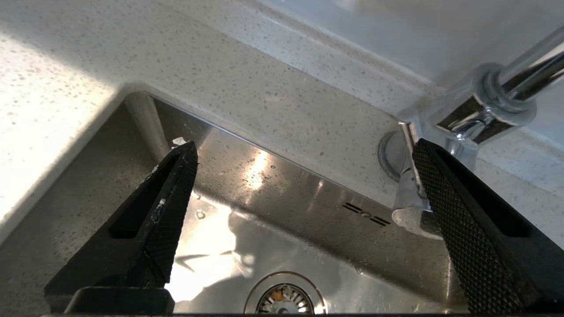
* **measured depth of pixel <424, 74> (centimeters):** 24
* **measured depth of pixel <316, 172> (centimeters):** 25
* **measured depth of pixel <388, 108> (centimeters):** 28
* **measured depth of pixel <175, 75> (centimeters):** 24
* **measured depth of pixel <430, 174> (centimeters):** 10
* **measured depth of pixel <35, 131> (centimeters):** 20
